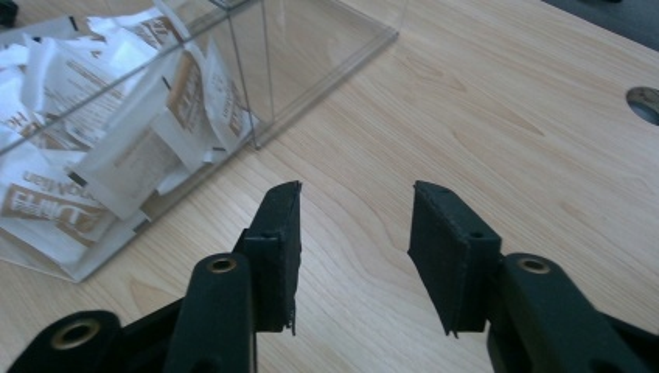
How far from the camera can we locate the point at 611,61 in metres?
0.322

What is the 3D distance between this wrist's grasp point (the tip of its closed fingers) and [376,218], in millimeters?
116

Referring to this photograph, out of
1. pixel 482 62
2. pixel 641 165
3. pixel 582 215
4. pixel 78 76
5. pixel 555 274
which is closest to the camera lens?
pixel 555 274

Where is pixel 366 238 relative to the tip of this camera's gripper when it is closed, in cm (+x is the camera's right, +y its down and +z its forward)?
(1.5, 2.7, 10.5)

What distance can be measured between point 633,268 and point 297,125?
0.809 feet

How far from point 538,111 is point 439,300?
26.6cm

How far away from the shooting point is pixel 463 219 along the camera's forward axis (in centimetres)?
7.8

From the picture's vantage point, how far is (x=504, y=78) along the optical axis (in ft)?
0.991

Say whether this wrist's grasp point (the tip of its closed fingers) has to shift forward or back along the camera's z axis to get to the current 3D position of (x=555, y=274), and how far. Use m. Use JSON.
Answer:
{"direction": "back", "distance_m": 0.048}

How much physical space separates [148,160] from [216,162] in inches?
2.07

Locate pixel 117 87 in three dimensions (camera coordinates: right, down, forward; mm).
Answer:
(-106, -49, 169)

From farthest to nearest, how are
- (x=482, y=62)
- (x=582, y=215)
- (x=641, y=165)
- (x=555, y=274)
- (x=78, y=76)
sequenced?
(x=482, y=62) > (x=641, y=165) > (x=582, y=215) > (x=78, y=76) > (x=555, y=274)

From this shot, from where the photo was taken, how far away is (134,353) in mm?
60

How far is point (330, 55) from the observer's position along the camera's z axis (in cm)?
30.5

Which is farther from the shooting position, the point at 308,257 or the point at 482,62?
the point at 482,62

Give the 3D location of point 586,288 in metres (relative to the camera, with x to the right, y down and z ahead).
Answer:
(0.160, 0.063, 0.208)

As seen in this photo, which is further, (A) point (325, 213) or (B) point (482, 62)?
(B) point (482, 62)

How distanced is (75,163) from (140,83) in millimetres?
51

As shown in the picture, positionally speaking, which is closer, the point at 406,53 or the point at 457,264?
the point at 457,264

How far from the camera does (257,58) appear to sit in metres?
0.196

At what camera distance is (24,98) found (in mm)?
167

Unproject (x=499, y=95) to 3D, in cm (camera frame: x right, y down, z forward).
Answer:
(14.7, -7.8, 29.0)

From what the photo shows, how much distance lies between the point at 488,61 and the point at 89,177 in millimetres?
325

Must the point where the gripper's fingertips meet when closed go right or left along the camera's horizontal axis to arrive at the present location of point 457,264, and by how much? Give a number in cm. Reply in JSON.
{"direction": "right", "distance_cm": 1.9}

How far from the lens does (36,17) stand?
1.020ft

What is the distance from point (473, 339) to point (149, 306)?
184mm

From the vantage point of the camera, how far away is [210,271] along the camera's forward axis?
0.067m
